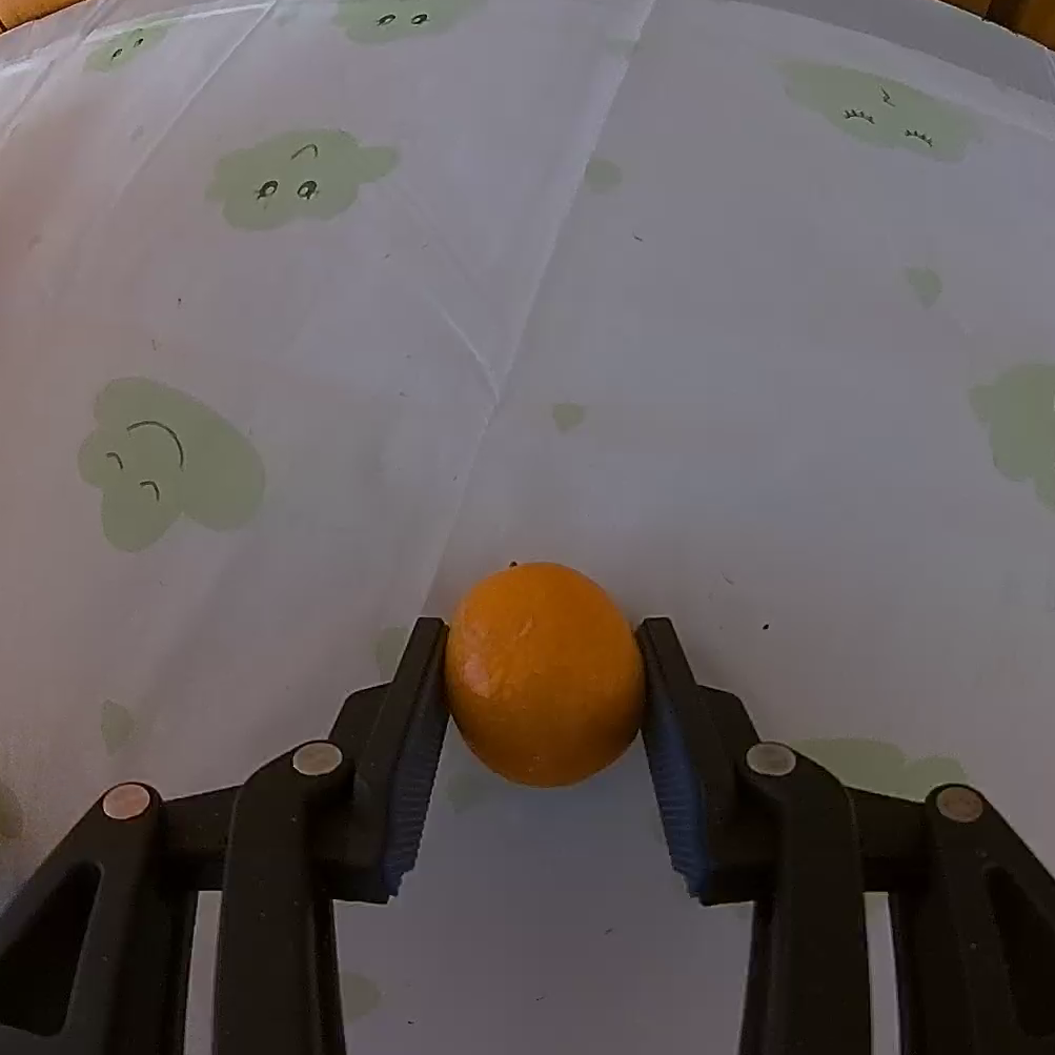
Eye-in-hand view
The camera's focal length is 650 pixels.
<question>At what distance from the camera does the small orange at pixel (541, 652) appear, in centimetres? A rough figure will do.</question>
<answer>10 cm.</answer>
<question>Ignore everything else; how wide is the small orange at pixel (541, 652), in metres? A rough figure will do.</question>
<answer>0.03 m.</answer>
